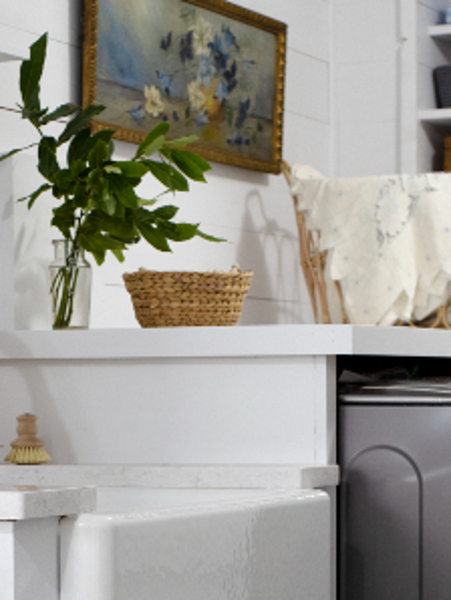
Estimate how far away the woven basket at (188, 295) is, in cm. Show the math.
Opposite edges: (124, 285), (251, 281)
Actual size ≈ 20.0 cm
Size in pixels = √((251 - 124)² + (285 - 281)²) = 127 px
Focal length ≈ 1390 px
Distance = focal length × actual size / size in pixels = 1390 × 20.0 / 127 = 218.9 cm
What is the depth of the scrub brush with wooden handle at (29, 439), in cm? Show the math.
Opposite edges: (28, 412), (28, 464)
Actual size ≈ 7.5 cm
Size in pixels = 464 - 412 = 52 px
Distance = focal length × actual size / size in pixels = 1390 × 7.5 / 52 = 200.5 cm
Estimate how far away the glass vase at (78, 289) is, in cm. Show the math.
Opposite edges: (64, 238), (64, 327)
Actual size ≈ 14.5 cm
Size in pixels = 327 - 238 = 89 px
Distance = focal length × actual size / size in pixels = 1390 × 14.5 / 89 = 226.5 cm
